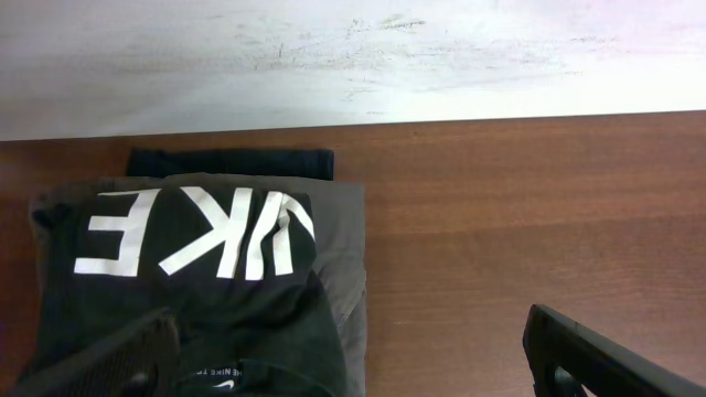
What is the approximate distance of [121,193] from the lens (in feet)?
0.956

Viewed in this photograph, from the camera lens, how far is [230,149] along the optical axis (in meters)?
0.442

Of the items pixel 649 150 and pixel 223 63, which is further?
pixel 649 150

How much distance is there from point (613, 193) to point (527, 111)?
0.152 m

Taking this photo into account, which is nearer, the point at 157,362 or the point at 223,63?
the point at 157,362

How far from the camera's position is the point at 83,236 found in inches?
10.57

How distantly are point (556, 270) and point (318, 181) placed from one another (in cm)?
30.2

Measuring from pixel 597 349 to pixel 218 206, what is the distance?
0.276 m

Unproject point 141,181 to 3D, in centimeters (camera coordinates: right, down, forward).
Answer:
(-19.2, -1.6, 32.1)

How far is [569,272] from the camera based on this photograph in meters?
0.424

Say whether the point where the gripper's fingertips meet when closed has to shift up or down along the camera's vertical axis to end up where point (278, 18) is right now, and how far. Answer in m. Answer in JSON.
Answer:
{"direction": "up", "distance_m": 0.184}

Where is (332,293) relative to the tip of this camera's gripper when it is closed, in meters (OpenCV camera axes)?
(-0.019, 0.051, 0.226)

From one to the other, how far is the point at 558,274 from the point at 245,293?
357 mm

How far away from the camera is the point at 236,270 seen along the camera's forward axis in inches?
11.47

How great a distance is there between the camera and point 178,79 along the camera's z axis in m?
0.359

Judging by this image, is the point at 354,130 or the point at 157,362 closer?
the point at 157,362

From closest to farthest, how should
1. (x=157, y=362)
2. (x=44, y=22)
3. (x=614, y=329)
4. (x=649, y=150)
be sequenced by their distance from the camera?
(x=157, y=362), (x=44, y=22), (x=614, y=329), (x=649, y=150)

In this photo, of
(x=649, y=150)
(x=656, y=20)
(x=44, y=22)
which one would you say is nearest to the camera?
(x=44, y=22)

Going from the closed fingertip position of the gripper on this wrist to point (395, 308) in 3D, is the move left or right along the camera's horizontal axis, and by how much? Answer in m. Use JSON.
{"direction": "right", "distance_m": 0.047}

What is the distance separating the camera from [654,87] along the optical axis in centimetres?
44.3

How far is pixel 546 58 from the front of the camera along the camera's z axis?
1.226 ft

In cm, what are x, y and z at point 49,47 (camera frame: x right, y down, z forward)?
(-26.3, -13.0, 30.6)

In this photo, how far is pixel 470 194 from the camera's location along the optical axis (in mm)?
448

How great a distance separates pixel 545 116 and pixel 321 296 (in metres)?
0.395

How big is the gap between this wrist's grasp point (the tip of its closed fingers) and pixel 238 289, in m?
0.221

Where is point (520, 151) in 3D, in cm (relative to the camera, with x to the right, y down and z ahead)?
(21.9, -6.3, 47.1)

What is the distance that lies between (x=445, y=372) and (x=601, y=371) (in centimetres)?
35.5
